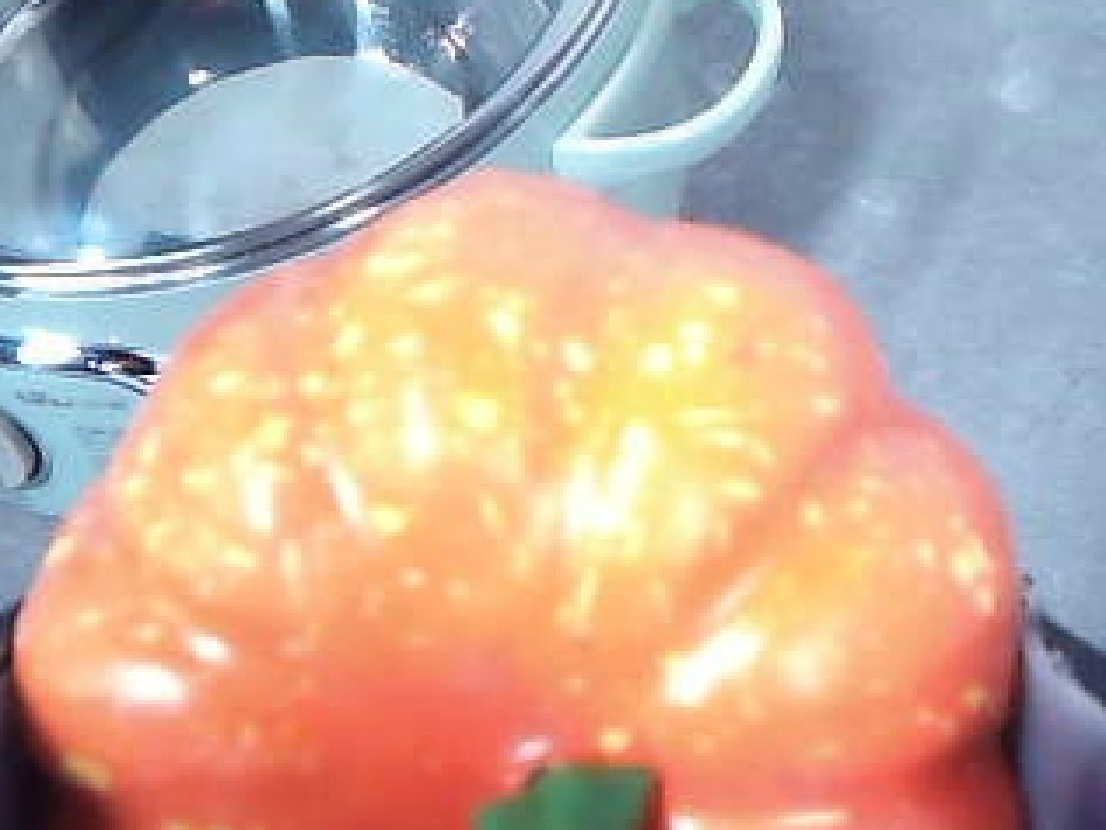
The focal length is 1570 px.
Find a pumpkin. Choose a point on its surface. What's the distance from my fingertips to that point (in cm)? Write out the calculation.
Where the fingertips would meet: at (523, 642), depth ≈ 13.4 cm
Pumpkin: at (533, 660), depth ≈ 9.9 cm
Forward = object depth − fingertip depth = 9.9 − 13.4 = -3.5 cm
Right of the fingertips ≈ 0.1 cm
Down from the fingertips ≈ -0.6 cm
Straight-line distance = √(forward² + right² + down²) = √((-3.5)² + 0.1² + (-0.6)²) = 3.6 cm
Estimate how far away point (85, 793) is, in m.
0.10
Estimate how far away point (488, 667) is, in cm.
9.8
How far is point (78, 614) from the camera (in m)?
0.10
